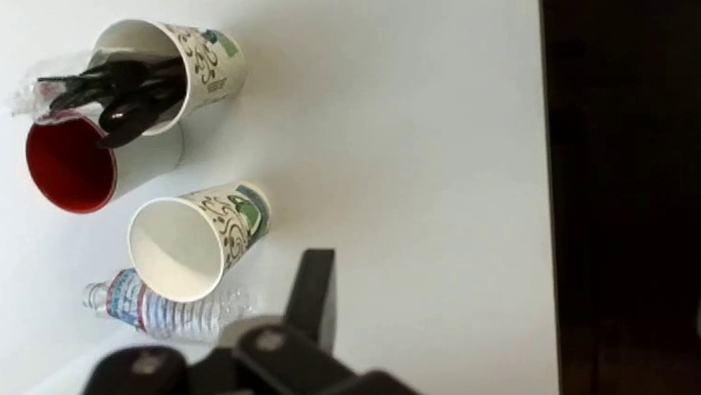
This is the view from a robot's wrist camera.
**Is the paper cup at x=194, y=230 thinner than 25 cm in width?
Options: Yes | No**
Yes

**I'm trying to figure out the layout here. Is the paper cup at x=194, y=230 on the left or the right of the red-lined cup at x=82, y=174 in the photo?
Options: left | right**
right

